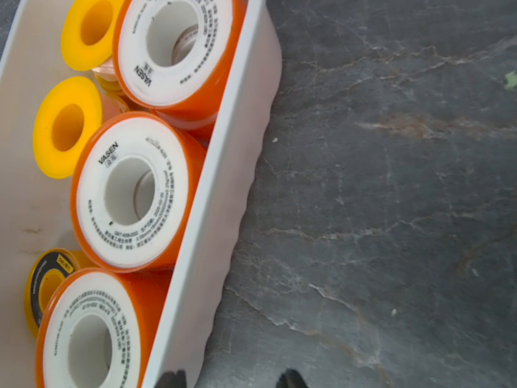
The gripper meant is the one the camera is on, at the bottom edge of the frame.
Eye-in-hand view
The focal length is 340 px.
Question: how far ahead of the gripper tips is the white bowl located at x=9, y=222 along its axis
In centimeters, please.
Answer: around 12.9 cm

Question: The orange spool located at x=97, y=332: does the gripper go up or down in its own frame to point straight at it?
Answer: down

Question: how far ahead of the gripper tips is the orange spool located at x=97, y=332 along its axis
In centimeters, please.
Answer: around 5.8 cm

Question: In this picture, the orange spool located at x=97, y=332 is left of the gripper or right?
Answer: left

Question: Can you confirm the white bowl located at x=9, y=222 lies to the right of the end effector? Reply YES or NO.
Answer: NO

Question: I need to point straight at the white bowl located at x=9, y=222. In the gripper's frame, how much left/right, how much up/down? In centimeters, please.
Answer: left by 14.5 cm / down by 2.9 cm

